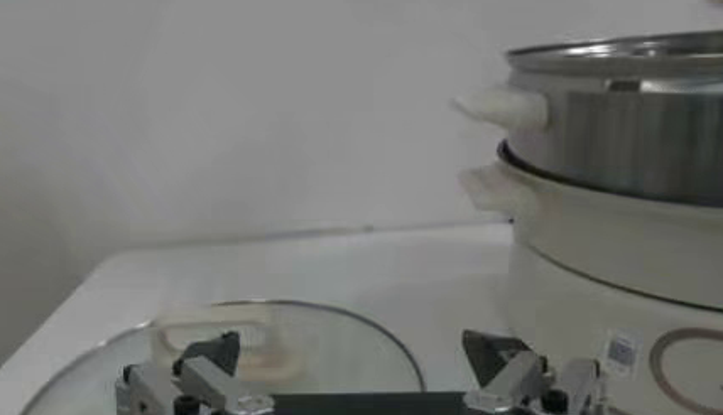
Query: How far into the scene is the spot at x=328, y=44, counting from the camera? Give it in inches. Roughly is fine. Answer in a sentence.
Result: Along the camera's viewing axis, the spot at x=328, y=44 is 25 in out.
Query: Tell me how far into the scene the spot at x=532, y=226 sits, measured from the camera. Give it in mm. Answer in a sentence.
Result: The z-distance from the camera to the spot at x=532, y=226 is 372 mm.
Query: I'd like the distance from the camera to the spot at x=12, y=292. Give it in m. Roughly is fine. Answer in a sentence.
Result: In camera coordinates, the spot at x=12, y=292 has a depth of 0.70 m.
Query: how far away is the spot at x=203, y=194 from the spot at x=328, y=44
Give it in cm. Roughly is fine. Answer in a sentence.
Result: The direct distance between the spot at x=328, y=44 and the spot at x=203, y=194 works out to 24 cm.
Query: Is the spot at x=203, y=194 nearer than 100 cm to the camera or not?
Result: Yes
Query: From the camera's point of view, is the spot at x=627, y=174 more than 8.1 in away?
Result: Yes
